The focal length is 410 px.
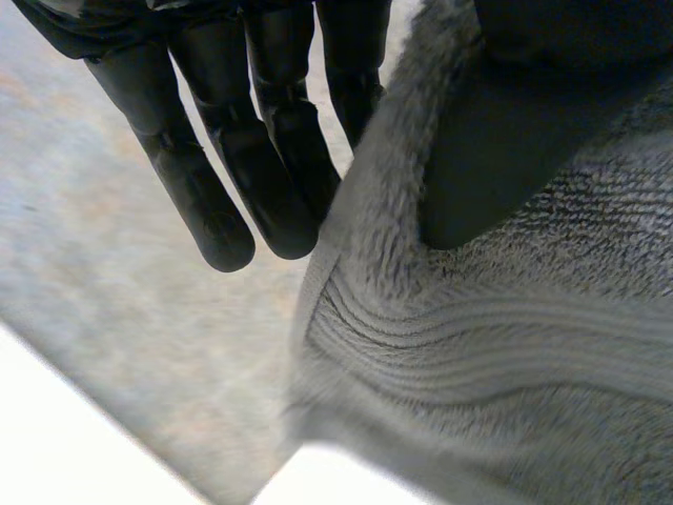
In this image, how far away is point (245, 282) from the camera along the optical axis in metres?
0.55

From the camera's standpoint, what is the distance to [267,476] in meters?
0.55

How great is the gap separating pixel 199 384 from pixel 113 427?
0.369 ft

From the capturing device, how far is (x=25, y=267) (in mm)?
520

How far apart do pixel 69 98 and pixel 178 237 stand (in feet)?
0.73

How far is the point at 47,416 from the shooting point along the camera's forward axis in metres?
0.46

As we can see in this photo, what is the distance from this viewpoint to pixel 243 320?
548 millimetres

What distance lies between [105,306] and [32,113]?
26.2cm

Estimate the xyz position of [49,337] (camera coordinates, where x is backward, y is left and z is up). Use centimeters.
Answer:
(-52.4, 36.8, -10.4)

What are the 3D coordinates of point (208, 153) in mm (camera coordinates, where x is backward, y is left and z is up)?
(-540, 169, 135)

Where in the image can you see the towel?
(494, 348)

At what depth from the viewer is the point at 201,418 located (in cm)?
54.5

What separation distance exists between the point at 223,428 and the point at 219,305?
0.541ft

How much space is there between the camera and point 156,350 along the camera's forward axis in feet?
1.76

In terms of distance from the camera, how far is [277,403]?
0.55 meters
